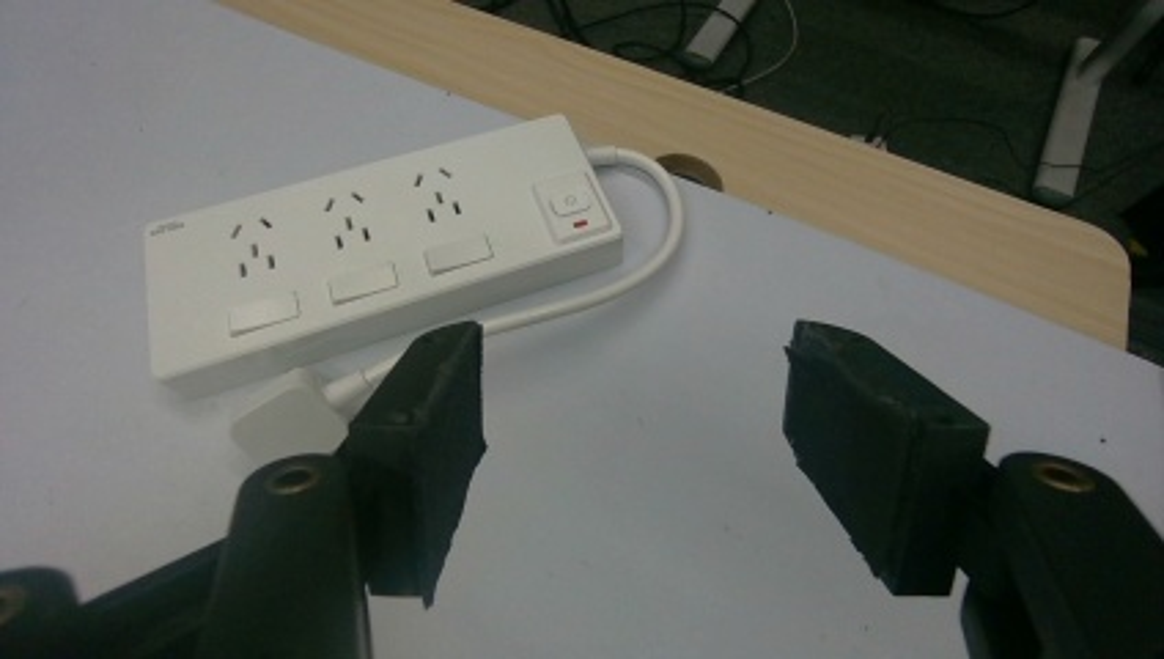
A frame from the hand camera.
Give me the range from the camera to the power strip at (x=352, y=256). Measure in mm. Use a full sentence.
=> From where the picture was taken, the power strip at (x=352, y=256) is about 274 millimetres away.
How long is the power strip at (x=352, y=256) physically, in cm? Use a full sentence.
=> The longest visible dimension of the power strip at (x=352, y=256) is 21.1 centimetres.
